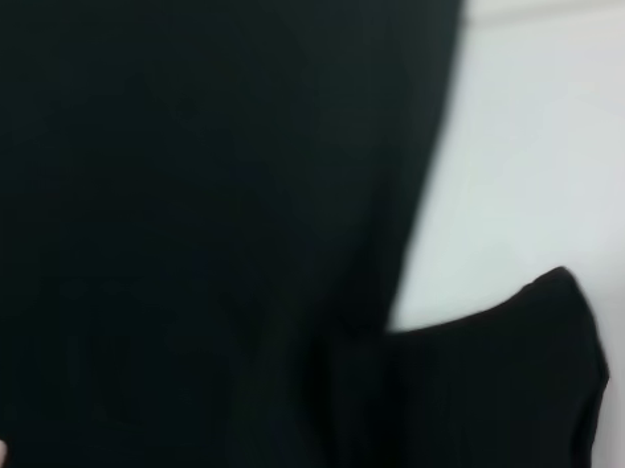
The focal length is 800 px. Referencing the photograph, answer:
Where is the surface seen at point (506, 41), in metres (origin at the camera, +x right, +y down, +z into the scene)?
(0.078, -0.077, 0.322)

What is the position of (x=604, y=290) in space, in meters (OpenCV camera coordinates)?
(0.098, 0.019, 0.269)

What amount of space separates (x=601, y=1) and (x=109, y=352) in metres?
0.24

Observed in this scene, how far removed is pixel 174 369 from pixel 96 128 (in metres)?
0.13

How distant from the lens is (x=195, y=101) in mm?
356

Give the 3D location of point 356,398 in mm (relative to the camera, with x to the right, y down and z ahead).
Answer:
(15, 57, 276)

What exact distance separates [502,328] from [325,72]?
0.448ft

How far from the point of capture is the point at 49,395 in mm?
314

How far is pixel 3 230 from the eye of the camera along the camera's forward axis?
1.171ft

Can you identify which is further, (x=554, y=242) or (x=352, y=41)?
(x=352, y=41)

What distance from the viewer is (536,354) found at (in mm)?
263

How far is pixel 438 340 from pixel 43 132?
0.21m

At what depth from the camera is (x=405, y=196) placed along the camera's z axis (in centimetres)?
30.5

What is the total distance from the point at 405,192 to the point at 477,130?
37 mm

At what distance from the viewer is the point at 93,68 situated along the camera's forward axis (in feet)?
1.26

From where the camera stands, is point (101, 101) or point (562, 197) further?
point (101, 101)

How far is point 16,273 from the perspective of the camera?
345 mm

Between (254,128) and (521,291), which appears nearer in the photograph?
(521,291)

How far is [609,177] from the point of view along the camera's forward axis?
285 mm

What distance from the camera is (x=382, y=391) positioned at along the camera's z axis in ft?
0.90

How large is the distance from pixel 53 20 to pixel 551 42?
0.795ft
